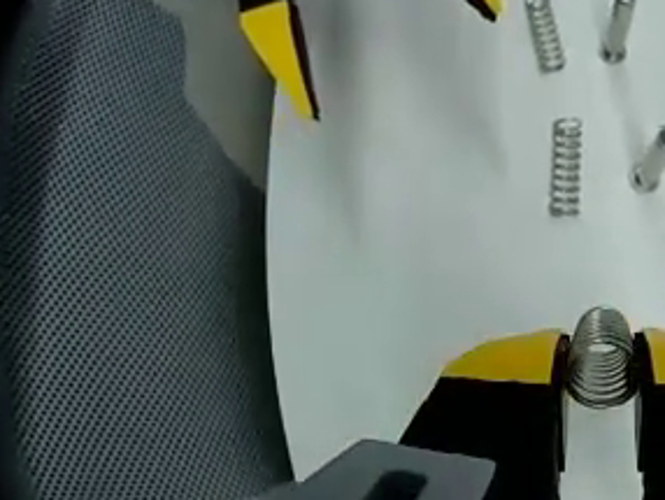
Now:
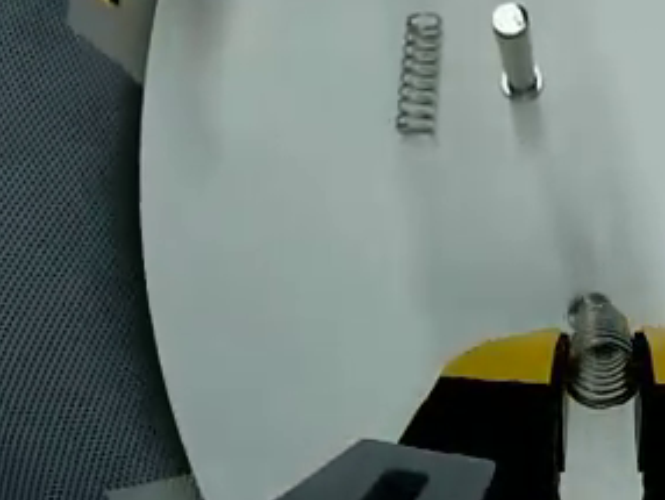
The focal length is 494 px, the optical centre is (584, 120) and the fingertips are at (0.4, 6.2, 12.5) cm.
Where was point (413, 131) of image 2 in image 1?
[563, 213]
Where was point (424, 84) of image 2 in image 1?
[571, 176]
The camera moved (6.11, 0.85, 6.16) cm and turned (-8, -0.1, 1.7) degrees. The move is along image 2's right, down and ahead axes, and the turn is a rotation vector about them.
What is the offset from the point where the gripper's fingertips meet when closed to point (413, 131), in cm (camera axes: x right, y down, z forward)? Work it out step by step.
In image 1: (563, 213)
Lens distortion: small
Without the rotation = (563, 213) rotated by (8, 0.1, -1.7) degrees = (566, 144)
Parallax in x = 566 - 413 = 153 px
Pixels from centre = 566 - 584 = -18 px
Depth = (focal length * move right - pixels from centre * move ahead) / parallax = (494 * 6.11 - (-18) * 6.16) / 153 = (3018.34 - (-110.88)) / 153 = 3129.22 / 153 = 20.5 cm
Right of the camera ~ -7.4 cm
Down from the camera ~ 0.5 cm
Offset = (right, down, depth) - fingertips = (-7.4, 0.5, 20.5) - (0.4, 6.2, 12.5) = (-7.8, -5.7, 8.0) cm
Between the fingers? no
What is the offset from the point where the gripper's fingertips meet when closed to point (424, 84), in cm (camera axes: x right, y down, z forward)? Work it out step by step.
In image 1: (571, 176)
Lens distortion: small
Without the rotation = (571, 176) rotated by (8, 0.1, -1.7) degrees = (573, 107)
Parallax in x = 573 - 424 = 149 px
Pixels from centre = 573 - 584 = -11 px
Depth = (focal length * move right - pixels from centre * move ahead) / parallax = (494 * 6.11 - (-11) * 6.16) / 149 = (3018.34 - (-67.76)) / 149 = 3086.1 / 149 = 20.7 cm
Right of the camera ~ -7.0 cm
Down from the camera ~ -1.5 cm
Offset = (right, down, depth) - fingertips = (-7.0, -1.5, 20.7) - (0.4, 6.2, 12.5) = (-7.4, -7.7, 8.2) cm
Between the fingers? no
